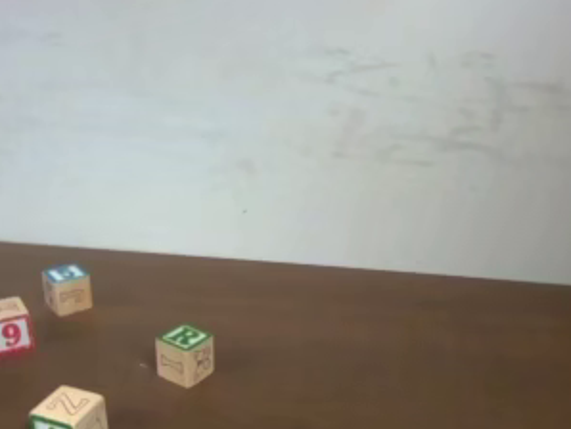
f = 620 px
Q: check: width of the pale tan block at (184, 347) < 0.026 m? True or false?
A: false
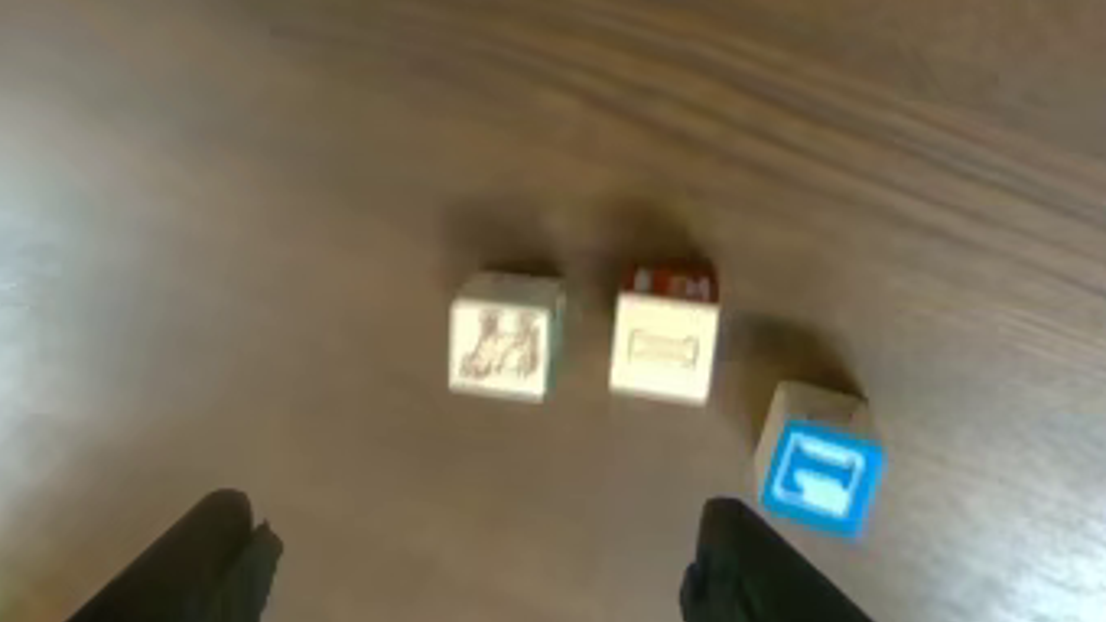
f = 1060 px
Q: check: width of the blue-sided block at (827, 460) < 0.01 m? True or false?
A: false
